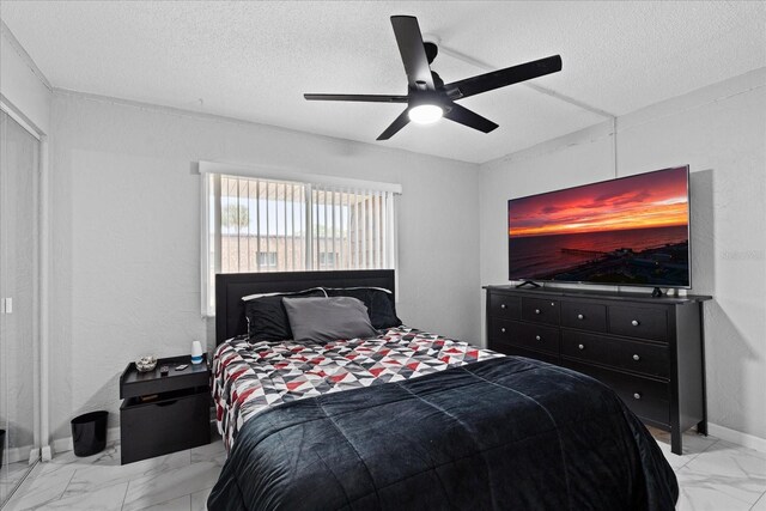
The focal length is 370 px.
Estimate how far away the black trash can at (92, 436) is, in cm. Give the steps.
Edges: (90, 412), (89, 456)
Physical size: about 29.9 cm
Size in pixels = sqrt((90 - 89)^2 + (456 - 412)^2) = 44 px
Distance from the camera = focal length * physical size / size in pixels = 370 * 29.9 / 44 = 251.4 cm
